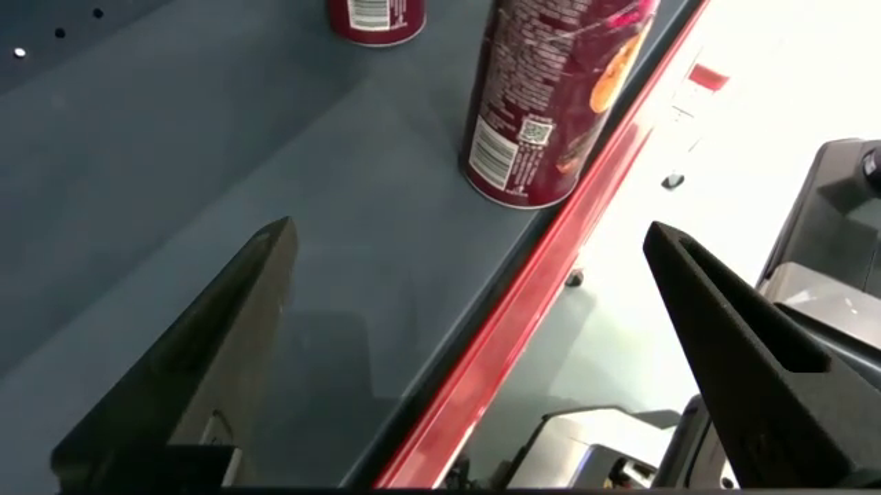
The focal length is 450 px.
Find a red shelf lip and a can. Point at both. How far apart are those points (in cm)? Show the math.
Red shelf lip: at (417, 468), depth ≈ 18.3 cm
Can: at (560, 43), depth ≈ 15.9 cm
Gap across the image ≈ 16.9 cm
Depth gap = 18.3 - 15.9 = 2.4 cm
Straight-line distance = sqrt(gap across the image^2 + depth gap^2) = sqrt(16.9^2 + 2.4^2) = 17.1 cm
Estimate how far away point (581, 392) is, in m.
1.050
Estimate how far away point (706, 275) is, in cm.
10.4
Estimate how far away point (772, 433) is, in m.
0.081
